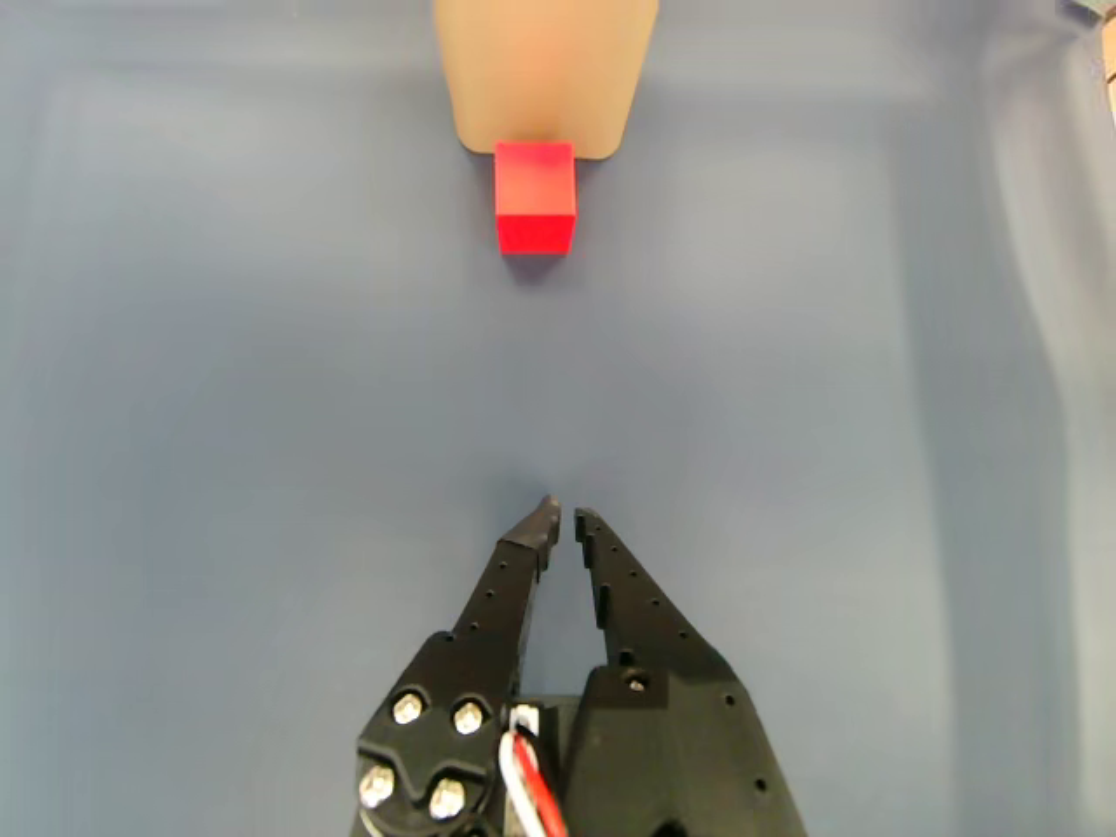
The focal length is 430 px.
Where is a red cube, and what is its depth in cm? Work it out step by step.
Pixel: (537, 197)
Edges: (496, 198), (576, 198)
Apparent size = 576 - 496 = 80 px
True size ≈ 3.0 cm
Distance from the camera = focal length · true size / apparent size = 430 · 3.0 / 80 = 16.1 cm
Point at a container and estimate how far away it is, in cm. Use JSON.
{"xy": [544, 72], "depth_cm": 15.6}
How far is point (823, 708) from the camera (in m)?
0.16
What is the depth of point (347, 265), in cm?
18.1
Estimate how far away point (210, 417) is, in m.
0.17
